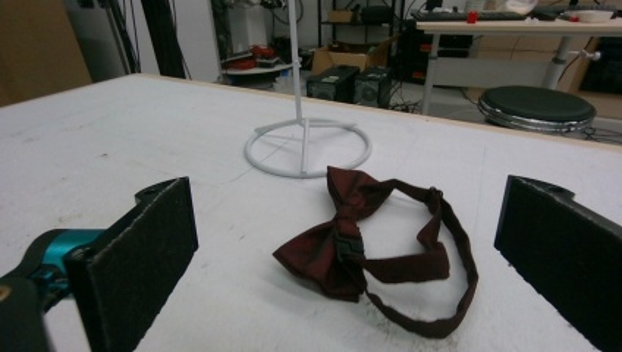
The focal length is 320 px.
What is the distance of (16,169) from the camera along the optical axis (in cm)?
32.3

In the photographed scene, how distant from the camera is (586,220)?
0.065 meters

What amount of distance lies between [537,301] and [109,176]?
0.349m

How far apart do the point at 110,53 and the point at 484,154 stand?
2.195m

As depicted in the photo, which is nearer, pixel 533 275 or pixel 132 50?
pixel 533 275

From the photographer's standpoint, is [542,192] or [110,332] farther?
[542,192]

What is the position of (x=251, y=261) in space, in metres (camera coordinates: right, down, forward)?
(-0.038, 0.056, 0.207)

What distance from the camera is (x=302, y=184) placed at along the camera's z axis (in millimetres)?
285

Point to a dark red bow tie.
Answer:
(345, 235)

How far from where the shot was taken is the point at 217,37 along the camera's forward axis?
2.694 meters

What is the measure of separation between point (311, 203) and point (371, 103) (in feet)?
5.194

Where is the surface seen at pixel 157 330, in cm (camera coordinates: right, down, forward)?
(-8.1, 8.2, 16.7)

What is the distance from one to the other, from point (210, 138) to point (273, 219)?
175 mm

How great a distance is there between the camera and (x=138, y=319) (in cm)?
6.5

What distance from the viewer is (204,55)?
7.939ft

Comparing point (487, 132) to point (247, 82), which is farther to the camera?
point (247, 82)

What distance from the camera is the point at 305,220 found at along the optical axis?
24.2 cm

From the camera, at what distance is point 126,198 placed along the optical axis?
0.893 ft
